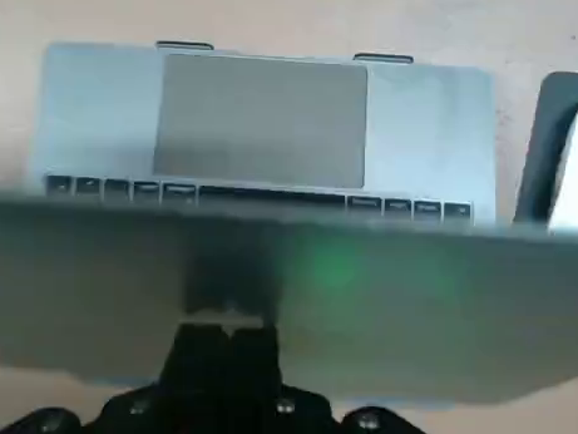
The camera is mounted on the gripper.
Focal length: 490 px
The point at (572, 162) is 2.4 cm above the table.
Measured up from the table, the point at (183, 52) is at 2.1 cm.
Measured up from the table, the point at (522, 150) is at 0.0 cm.
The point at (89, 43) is 1.9 cm above the table.
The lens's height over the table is 36.1 cm.
